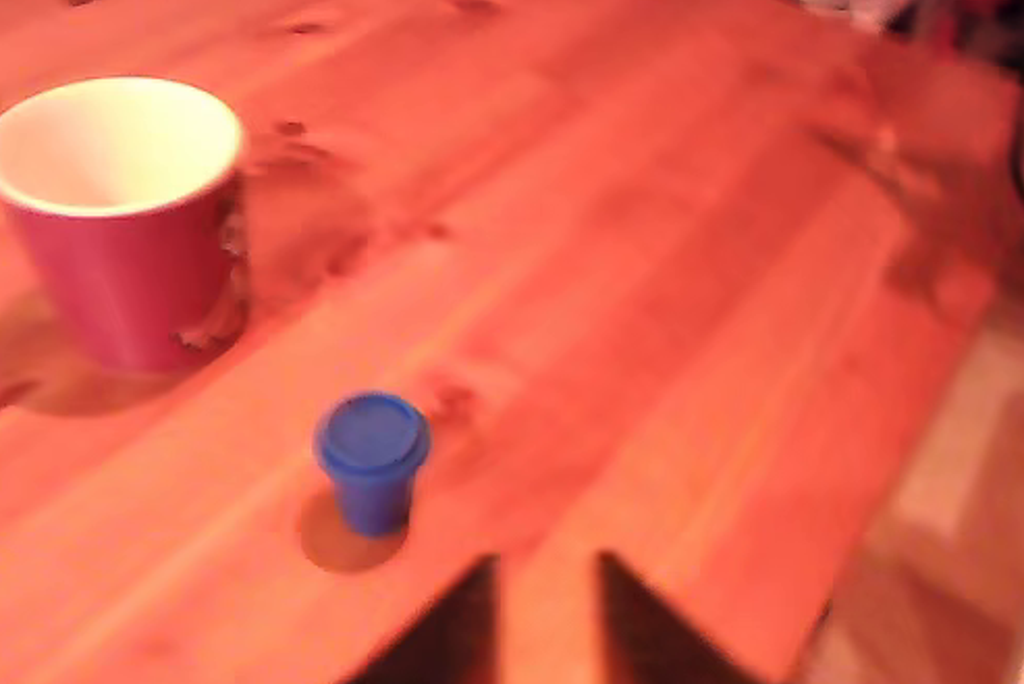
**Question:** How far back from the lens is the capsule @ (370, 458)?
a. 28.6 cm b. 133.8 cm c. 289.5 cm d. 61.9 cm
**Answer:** a.

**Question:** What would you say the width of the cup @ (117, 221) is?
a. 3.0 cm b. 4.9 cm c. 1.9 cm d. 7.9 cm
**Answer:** d.

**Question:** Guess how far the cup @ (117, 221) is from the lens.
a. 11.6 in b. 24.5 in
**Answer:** a.

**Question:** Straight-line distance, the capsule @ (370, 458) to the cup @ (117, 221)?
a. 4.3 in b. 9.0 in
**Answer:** a.

